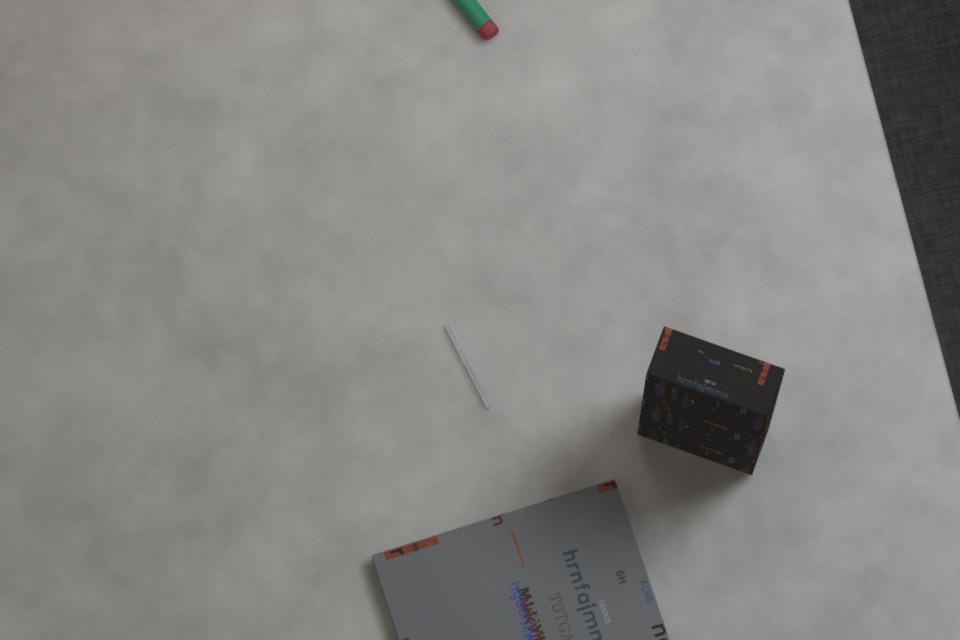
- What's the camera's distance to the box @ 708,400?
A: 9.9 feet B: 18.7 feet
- A
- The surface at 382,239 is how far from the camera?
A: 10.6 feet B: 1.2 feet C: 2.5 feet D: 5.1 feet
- A
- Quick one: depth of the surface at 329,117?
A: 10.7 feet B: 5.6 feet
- A
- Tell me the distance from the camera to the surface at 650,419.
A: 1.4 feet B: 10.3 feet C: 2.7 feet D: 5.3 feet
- B
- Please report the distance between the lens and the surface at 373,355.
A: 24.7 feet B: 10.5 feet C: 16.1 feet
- B
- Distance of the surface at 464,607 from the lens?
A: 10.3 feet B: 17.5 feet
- A
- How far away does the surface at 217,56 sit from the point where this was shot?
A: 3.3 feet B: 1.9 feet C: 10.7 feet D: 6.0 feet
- C
